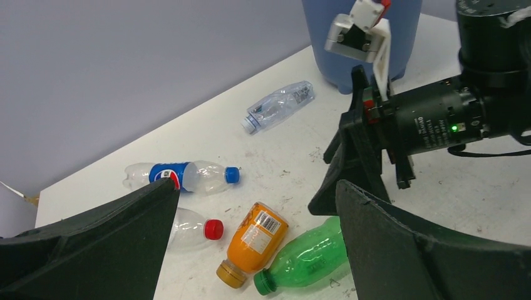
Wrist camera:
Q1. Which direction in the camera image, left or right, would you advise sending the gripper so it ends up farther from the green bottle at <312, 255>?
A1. left

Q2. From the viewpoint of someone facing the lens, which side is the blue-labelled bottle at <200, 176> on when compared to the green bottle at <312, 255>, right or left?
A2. right

